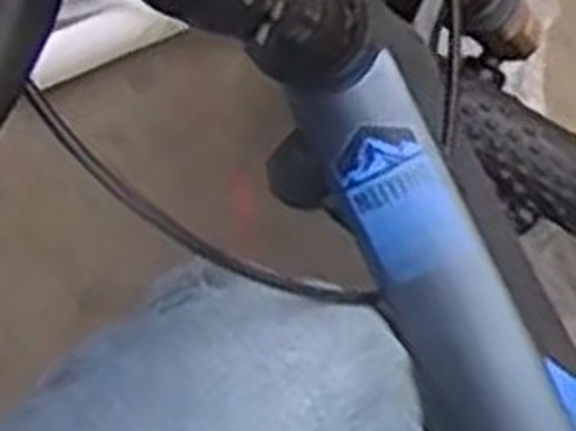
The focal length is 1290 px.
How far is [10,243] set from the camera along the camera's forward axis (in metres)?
1.08

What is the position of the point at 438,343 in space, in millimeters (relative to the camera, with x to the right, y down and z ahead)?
(55, 47, 490)

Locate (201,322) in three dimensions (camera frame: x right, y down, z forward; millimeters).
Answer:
(-32, 39, 473)

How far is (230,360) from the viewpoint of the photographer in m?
0.45

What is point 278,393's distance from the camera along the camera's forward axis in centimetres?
44.6

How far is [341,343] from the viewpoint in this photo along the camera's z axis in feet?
1.51

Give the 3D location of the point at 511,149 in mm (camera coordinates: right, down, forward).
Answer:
(119, -36, 702)

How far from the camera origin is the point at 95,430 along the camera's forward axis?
0.46 metres

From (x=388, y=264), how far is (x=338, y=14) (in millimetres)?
100

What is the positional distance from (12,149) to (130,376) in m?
0.66

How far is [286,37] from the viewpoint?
1.469ft

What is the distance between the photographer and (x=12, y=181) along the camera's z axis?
3.560 feet

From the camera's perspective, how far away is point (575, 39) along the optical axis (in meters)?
1.17

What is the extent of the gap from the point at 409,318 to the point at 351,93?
0.287 feet

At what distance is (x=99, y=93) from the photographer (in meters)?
1.09

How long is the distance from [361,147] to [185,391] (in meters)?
0.11
